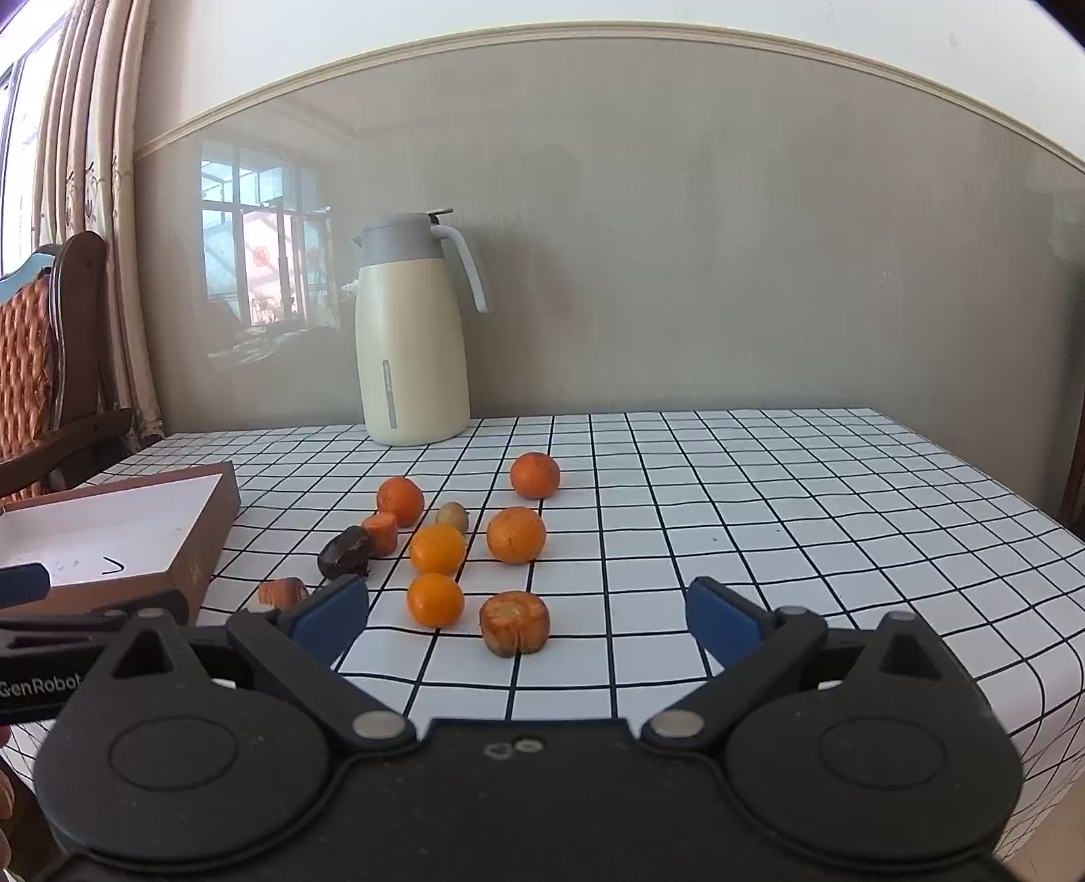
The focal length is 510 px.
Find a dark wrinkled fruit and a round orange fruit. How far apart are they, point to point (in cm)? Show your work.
Dark wrinkled fruit: at (348, 552), depth: about 30.2 cm
Round orange fruit: at (517, 531), depth: about 31.8 cm
Gap in the image plane: about 10.8 cm
Depth gap = 31.8 - 30.2 = 1.6 cm
Straight-line distance = sqrt(gap in the image plane^2 + depth gap^2) = sqrt(10.8^2 + 1.6^2) = 10.9 cm
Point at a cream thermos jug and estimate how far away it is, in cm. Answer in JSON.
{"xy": [412, 366], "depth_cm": 54.7}
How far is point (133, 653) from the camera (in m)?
0.063
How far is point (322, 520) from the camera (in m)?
0.408
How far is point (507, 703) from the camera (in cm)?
21.3
